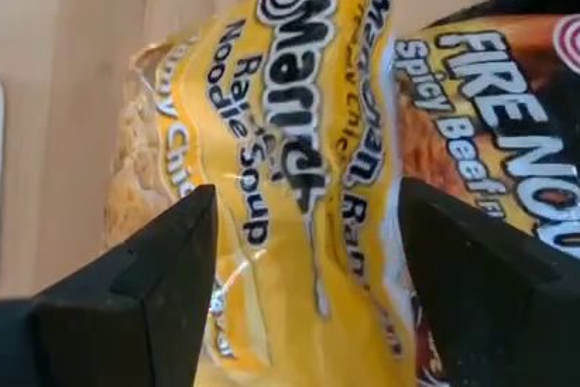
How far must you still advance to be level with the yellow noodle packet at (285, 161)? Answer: about 0.3 inches
